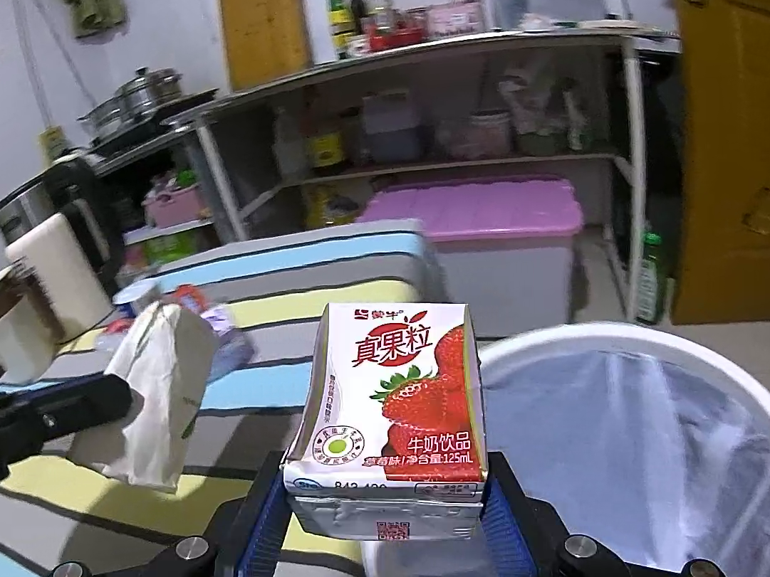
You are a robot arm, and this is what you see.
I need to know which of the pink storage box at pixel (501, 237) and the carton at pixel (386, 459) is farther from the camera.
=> pink storage box
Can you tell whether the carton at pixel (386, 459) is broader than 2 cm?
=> yes
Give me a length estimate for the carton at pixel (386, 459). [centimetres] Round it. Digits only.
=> 7
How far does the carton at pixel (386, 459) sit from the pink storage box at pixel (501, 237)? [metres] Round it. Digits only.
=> 0.83
